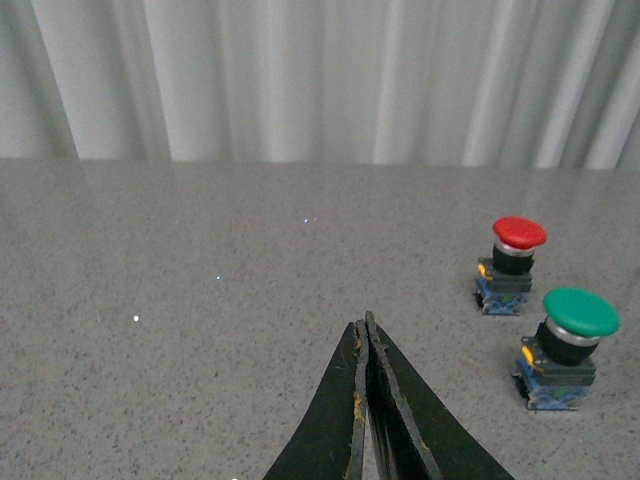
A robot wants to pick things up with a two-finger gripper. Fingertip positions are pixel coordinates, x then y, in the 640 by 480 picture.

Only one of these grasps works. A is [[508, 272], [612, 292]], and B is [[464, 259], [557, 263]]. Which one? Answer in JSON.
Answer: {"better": "B", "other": "finger_hits_object"}

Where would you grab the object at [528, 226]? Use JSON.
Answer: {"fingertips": [[468, 256], [553, 267]]}

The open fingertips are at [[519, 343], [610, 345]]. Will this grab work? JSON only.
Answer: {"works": true}

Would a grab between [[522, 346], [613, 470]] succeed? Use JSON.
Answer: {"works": false, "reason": "slips"}

